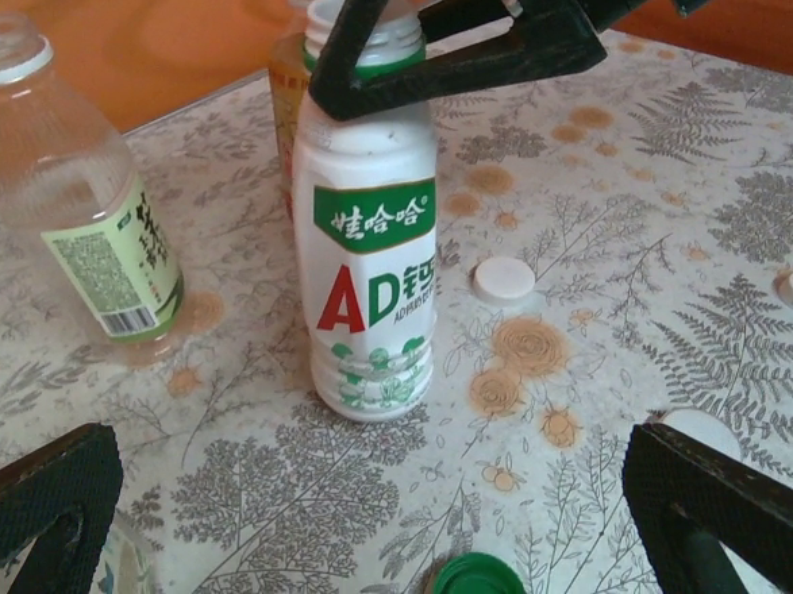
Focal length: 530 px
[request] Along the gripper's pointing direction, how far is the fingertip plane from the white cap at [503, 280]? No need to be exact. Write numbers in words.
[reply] Twenty-four centimetres.
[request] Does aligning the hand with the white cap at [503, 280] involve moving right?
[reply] Yep.
